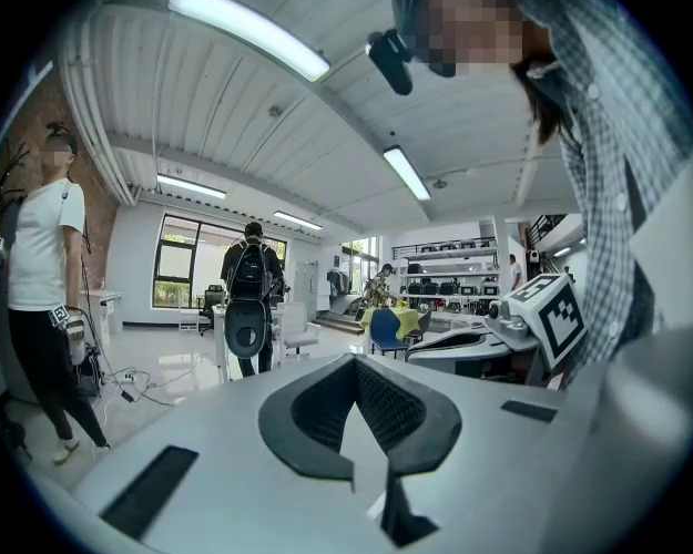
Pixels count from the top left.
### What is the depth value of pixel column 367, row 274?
Maybe 5.46 m.

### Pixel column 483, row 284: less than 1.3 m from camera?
No

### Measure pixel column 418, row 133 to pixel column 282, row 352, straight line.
Somewhere around 3.14 m.

